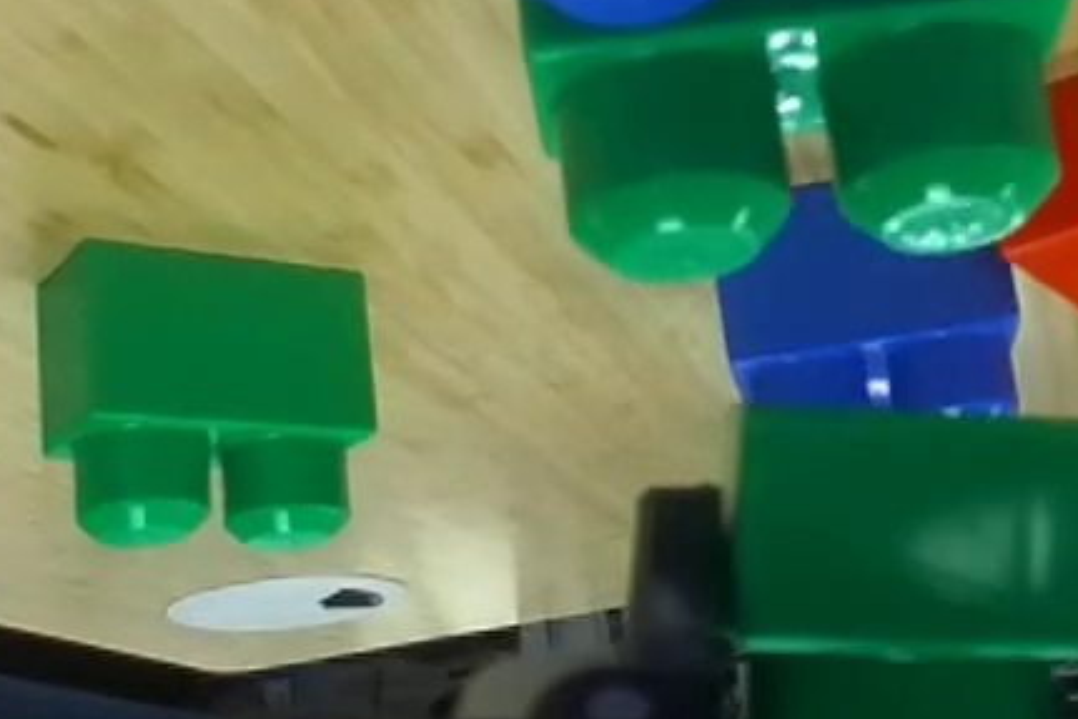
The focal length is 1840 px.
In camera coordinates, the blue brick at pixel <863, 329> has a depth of 390 mm.
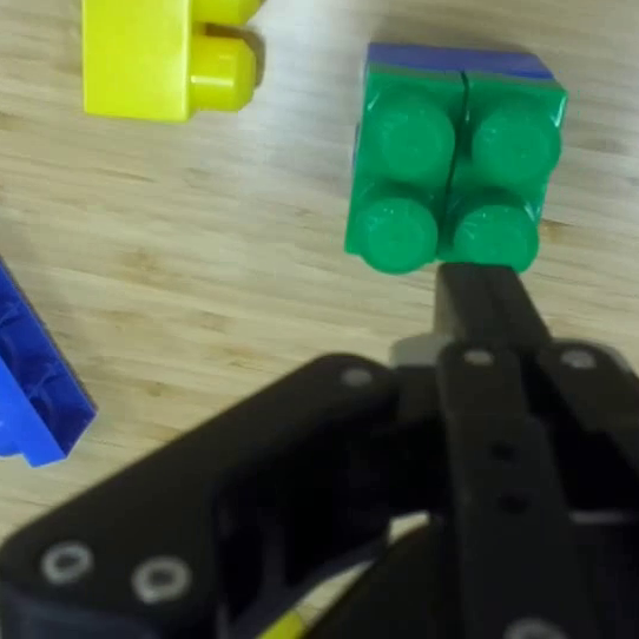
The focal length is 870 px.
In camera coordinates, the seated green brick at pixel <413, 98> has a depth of 259 mm.
